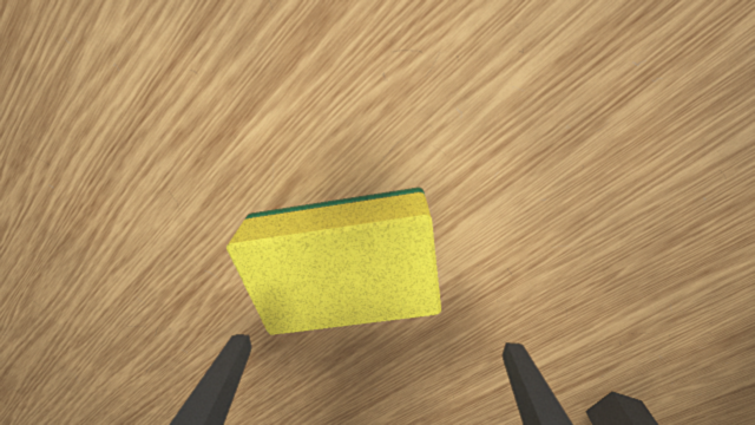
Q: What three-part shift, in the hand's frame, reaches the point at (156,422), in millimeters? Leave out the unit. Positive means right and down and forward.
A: -213, 229, 91
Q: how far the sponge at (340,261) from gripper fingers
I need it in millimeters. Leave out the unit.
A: 63
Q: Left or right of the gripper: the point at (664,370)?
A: right
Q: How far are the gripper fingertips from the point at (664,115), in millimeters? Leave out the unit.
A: 188
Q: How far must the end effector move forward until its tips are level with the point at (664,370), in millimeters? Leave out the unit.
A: 101
